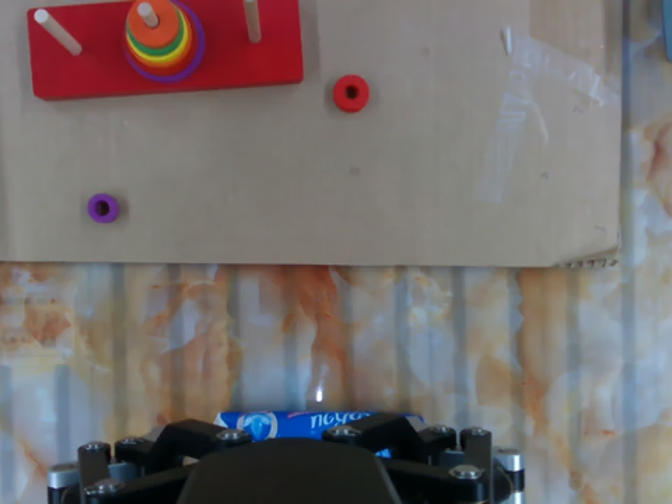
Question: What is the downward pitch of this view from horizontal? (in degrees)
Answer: 84°.

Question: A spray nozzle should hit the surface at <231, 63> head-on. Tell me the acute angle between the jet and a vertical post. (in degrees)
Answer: 1°.

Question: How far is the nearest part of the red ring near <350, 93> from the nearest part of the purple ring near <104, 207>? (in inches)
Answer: 6.4 in.

